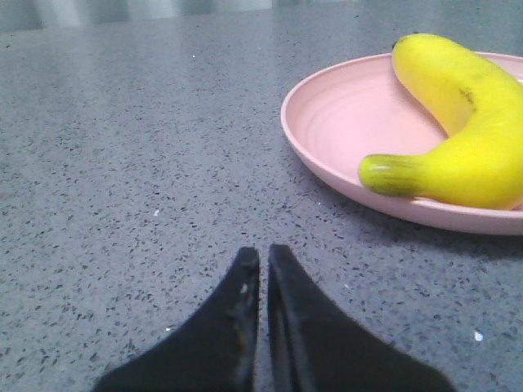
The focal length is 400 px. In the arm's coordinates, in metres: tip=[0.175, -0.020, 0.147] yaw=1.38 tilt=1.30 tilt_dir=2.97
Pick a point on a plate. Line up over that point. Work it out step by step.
Plate: pixel (343, 122)
Spot straight below the gripper: (261, 373)
Offset right in the image ≈ 0.058 m
Offset up in the image ≈ 0.180 m
Image right, in the arm's axes = (cos(yaw), sin(yaw)) = (cos(1.38), sin(1.38)) = (0.190, 0.982)
Image up, in the arm's axes = (-sin(yaw), cos(yaw)) = (-0.982, 0.190)
Move = offset right · image right + offset up · image up = 0.058 · (0.190, 0.982) + 0.180 · (-0.982, 0.190) = (-0.166, 0.091) m
Target = tip + move = (0.175, -0.020) + (-0.166, 0.091) = (0.009, 0.071) m
Length of the move = √((-0.166)² + 0.091²) = 0.189 m
Lined up already (within 0.02 m)? 0.189 ≥ 0.02, so no
